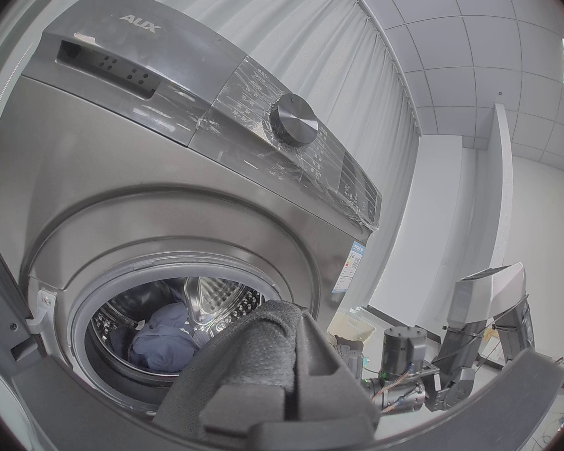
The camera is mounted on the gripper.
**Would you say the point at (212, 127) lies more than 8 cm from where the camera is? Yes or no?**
yes

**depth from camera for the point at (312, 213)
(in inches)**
about 9.0 in

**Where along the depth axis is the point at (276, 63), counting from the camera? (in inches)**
about 25.2 in

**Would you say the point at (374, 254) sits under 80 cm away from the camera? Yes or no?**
no

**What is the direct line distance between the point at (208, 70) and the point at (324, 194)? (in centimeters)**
about 19.3 cm

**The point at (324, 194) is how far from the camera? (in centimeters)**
about 22.8 cm

